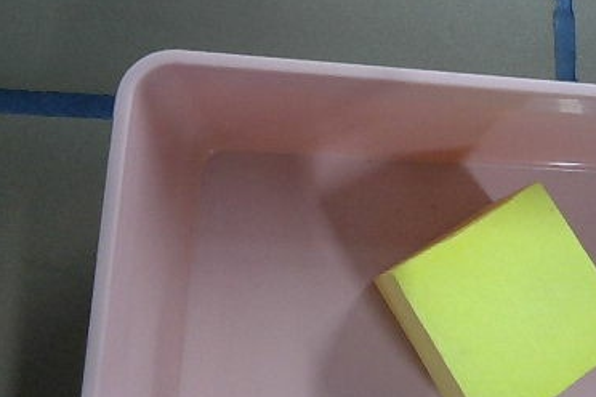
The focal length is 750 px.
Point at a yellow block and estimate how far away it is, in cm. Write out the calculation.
Pixel: (507, 309)
Opposite edges: (454, 232), (559, 393)
Span in the image = √((559 - 454)² + (393 - 232)²) = 192 px
Real span ≈ 6.2 cm
Distance = focal length × real span / span in the image = 750 × 6.2 / 192 = 24.2 cm
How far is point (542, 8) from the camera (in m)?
0.342
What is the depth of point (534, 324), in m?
0.248
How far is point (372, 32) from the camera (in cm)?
32.6
